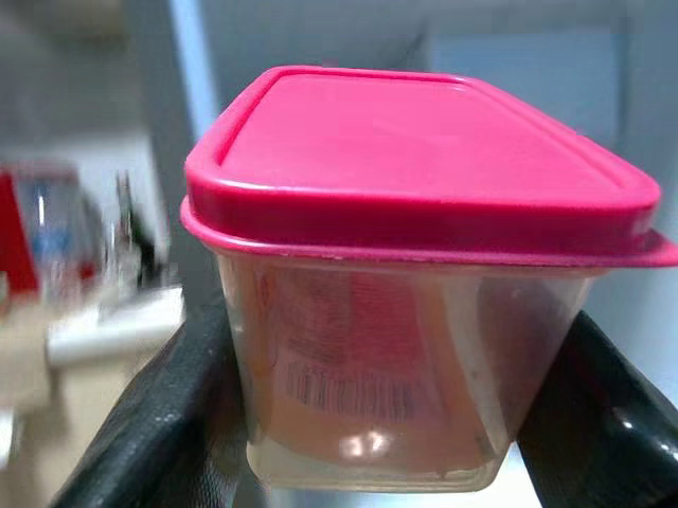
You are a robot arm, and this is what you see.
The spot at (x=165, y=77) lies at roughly 20.8 centimeters from the camera.
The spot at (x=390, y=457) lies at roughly 8.0 centimeters from the camera.
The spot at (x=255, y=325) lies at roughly 6.1 centimeters from the camera.
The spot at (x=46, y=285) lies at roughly 75.7 centimeters from the camera.
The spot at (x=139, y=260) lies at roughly 94.8 centimeters from the camera.
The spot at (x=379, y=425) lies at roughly 7.6 centimeters from the camera.
